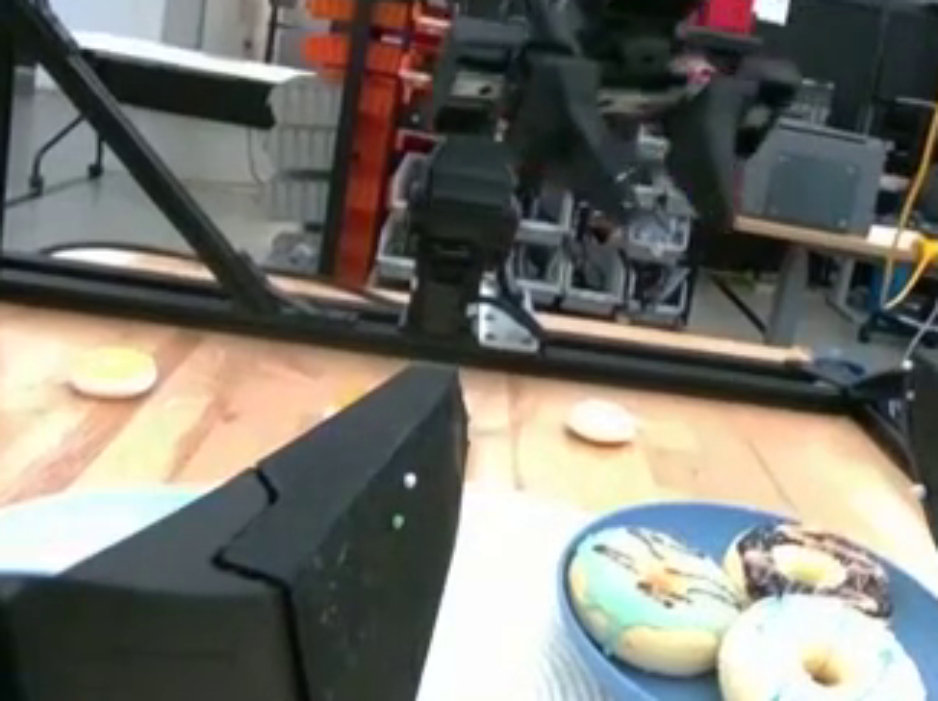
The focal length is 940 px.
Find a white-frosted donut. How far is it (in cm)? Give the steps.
Pixel: (815, 667)
Edges: (720, 667), (916, 667)
Span in pixels = 916 - 720 = 196 px
Physical span ≈ 8.2 cm
Depth = focal length × physical span / span in pixels = 940 × 8.2 / 196 = 39.3 cm
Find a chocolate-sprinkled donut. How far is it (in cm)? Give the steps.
Pixel: (789, 558)
Edges: (729, 554), (886, 578)
Span in pixels = √((886 - 729)² + (578 - 554)²) = 159 px
Physical span ≈ 7.7 cm
Depth = focal length × physical span / span in pixels = 940 × 7.7 / 159 = 45.5 cm
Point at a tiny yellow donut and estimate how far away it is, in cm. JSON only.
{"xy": [111, 370], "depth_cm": 61.5}
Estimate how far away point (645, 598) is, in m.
0.399
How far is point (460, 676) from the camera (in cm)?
38.9
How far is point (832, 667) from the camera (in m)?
0.375
